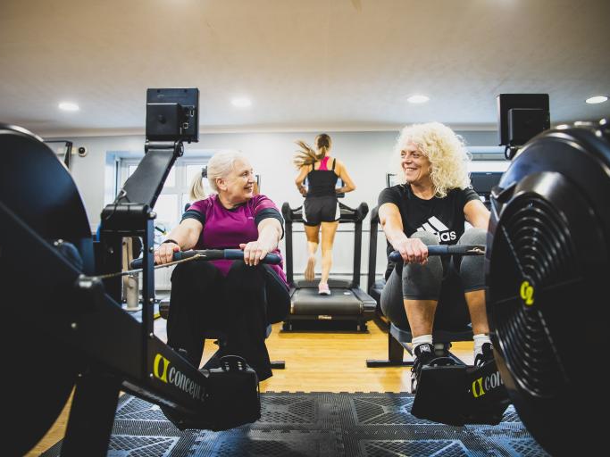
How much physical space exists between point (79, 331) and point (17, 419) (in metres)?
0.27

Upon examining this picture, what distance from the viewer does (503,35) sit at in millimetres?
3709

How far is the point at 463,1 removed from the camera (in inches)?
124

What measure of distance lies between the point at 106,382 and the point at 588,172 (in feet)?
4.04

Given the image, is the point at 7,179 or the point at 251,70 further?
the point at 251,70

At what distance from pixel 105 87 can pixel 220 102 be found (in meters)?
1.46

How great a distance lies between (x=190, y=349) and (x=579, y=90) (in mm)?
5840

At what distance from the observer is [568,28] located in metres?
3.59

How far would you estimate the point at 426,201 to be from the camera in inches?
80.2

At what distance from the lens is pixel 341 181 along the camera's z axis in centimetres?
516

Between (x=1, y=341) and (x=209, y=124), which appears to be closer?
(x=1, y=341)

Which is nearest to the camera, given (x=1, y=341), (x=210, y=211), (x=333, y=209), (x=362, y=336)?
(x=1, y=341)

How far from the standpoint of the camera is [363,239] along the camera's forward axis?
6.62m

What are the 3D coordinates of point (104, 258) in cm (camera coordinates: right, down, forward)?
(-58, 9, 109)

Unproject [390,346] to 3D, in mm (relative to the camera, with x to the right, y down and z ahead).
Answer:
(623, 860, 2772)

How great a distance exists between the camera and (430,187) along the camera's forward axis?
2.08 m

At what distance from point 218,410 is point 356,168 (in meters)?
5.69

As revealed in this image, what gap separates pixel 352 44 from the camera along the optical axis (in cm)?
388

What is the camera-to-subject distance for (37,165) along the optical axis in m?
0.86

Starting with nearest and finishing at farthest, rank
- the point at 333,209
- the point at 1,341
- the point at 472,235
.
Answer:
the point at 1,341, the point at 472,235, the point at 333,209

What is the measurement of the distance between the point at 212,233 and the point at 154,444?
0.98 metres

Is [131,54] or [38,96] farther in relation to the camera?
[38,96]

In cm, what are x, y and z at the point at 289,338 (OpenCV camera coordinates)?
(-15, 107, 368)
